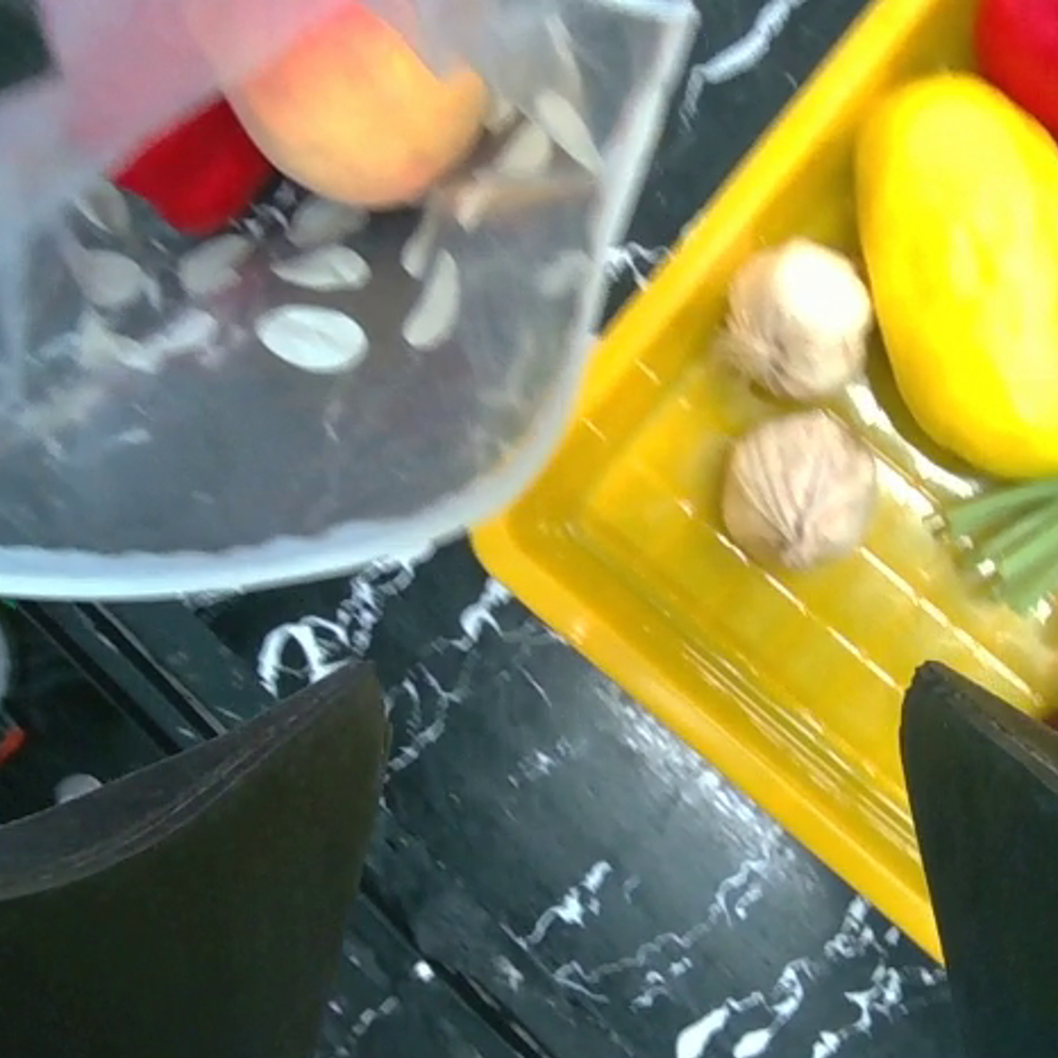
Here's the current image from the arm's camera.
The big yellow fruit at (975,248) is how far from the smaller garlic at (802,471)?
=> That's roughly 7.8 cm.
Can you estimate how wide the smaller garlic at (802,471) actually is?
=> Something like 4.5 cm.
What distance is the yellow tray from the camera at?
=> Close to 33.7 cm.
